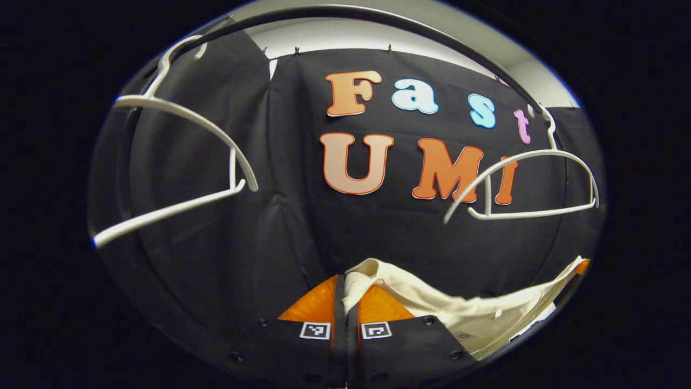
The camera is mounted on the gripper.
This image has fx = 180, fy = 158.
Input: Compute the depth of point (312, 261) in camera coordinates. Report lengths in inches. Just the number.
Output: 36.5
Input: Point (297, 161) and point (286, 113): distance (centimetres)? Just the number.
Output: 29.0
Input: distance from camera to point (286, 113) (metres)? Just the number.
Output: 0.729
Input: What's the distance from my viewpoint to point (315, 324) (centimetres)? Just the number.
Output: 6.4
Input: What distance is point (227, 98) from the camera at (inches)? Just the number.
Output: 17.4
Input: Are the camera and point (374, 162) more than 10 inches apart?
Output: yep
